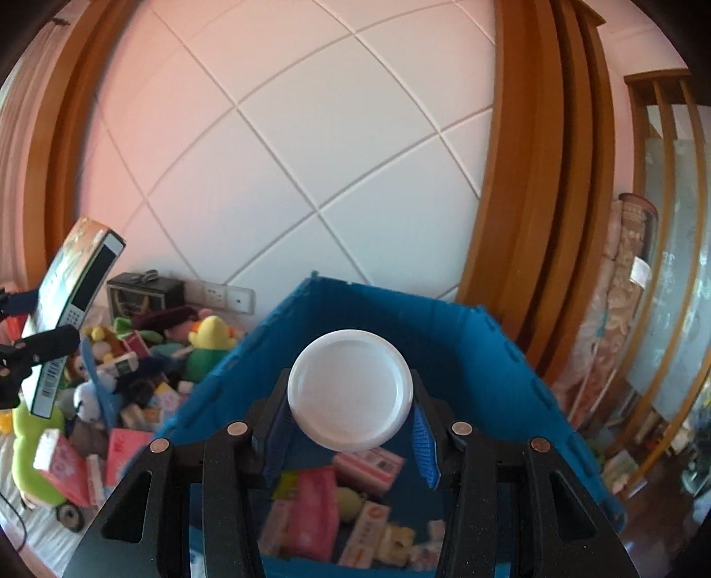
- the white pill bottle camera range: 98 millimeters
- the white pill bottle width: 48 millimeters
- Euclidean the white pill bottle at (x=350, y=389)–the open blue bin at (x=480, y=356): 483 millimeters
